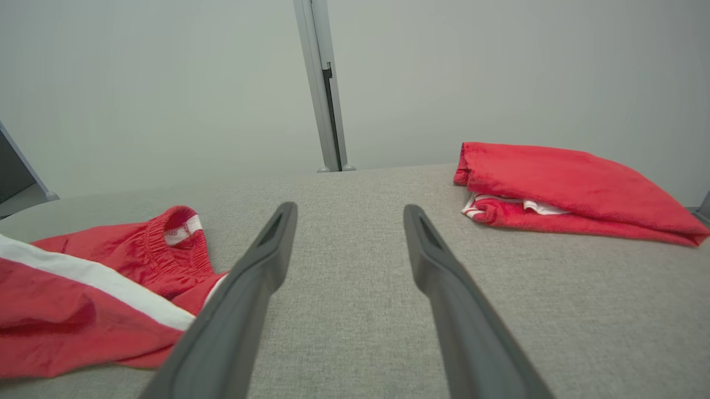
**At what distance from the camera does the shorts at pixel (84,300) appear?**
Approx. 18.8 centimetres

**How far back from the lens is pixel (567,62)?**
Approx. 55.5 centimetres

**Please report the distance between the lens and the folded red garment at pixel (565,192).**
Approx. 26.7 centimetres

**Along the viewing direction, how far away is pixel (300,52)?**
Approx. 60.3 centimetres

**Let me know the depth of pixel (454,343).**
Approx. 6.3 centimetres

